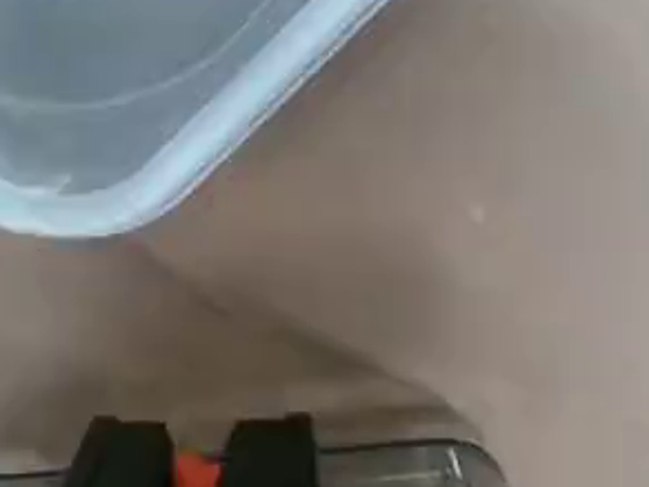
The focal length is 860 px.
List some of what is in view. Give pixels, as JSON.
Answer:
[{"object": "clear drawer", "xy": [427, 483]}]

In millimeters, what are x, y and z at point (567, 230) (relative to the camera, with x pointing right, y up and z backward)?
(48, 3, -177)

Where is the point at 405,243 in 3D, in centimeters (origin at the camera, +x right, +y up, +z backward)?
(1.6, 0.0, -17.6)

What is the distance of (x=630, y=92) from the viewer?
0.161m

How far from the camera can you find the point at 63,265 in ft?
0.571

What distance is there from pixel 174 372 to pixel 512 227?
79 millimetres

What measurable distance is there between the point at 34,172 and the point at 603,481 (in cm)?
15.2

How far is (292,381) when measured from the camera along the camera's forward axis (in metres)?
0.194

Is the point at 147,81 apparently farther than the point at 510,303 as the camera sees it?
No

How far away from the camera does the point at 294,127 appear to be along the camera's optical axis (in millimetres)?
161

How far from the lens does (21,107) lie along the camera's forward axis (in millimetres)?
154

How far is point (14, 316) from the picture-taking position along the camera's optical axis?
0.592 feet

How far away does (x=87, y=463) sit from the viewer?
0.126 m

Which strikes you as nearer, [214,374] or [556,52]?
[556,52]

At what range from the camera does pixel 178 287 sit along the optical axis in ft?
0.587

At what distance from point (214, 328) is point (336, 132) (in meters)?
0.052
